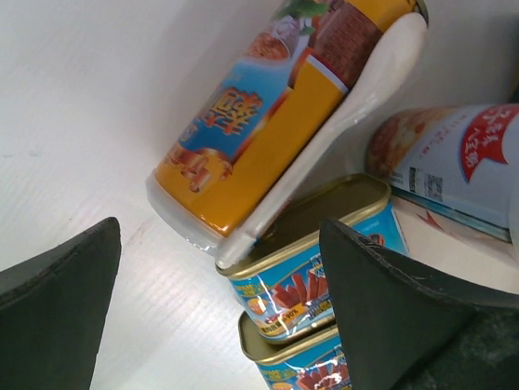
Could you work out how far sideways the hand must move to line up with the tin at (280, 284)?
About 0.030 meters to the right, I think.
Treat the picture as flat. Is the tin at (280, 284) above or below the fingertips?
The tin at (280, 284) appears below the fingertips in the picture.
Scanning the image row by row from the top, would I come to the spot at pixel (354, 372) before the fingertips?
No.
